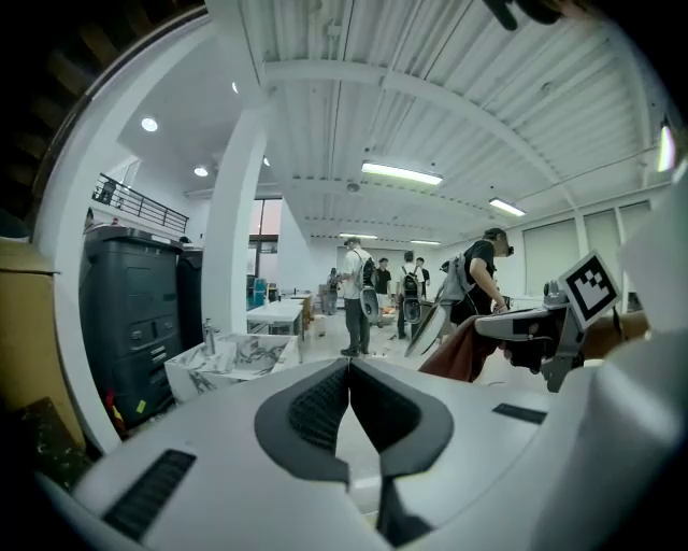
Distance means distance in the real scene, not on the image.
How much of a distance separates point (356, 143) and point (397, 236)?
3275 mm

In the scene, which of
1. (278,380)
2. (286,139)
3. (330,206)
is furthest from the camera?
(330,206)

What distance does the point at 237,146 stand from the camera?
927 mm

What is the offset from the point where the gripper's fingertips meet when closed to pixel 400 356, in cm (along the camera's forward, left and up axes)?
(214.9, -78.8, -115.6)

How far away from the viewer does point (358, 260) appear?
2.29 metres

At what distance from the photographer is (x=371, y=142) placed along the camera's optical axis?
1.80 metres

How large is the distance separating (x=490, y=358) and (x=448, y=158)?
2674mm

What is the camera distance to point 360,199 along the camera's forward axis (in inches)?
133.89

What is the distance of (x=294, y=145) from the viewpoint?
1.81 m

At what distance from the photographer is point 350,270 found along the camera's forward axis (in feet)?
7.54

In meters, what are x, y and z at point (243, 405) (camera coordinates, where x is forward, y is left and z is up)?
(0.050, 0.043, -0.053)

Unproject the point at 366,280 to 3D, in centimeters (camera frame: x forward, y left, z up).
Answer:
(232.8, -26.3, -5.0)

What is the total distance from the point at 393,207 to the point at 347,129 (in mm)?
2356

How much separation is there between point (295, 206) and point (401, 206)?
8.026 feet

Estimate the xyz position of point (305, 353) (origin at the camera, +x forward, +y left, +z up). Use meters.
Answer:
(2.361, 0.653, -1.196)

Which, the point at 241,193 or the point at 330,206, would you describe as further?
the point at 330,206

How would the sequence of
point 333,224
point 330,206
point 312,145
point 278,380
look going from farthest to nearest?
point 333,224 > point 330,206 > point 312,145 > point 278,380

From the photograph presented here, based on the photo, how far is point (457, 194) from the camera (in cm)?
282.6

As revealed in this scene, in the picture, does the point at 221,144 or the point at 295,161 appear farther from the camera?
the point at 221,144

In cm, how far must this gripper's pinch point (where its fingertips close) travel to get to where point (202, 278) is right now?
124.4

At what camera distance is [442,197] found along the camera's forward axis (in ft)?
9.97

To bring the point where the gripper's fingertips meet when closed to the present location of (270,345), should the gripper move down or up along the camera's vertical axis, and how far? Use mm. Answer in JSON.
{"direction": "down", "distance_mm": 332}

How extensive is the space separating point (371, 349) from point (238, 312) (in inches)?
85.67

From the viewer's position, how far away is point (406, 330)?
10.793ft

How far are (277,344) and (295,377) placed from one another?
889 millimetres

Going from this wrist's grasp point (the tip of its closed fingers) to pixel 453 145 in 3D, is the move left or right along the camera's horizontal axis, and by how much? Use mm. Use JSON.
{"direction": "right", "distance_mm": 1427}

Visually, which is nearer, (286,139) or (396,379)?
(396,379)
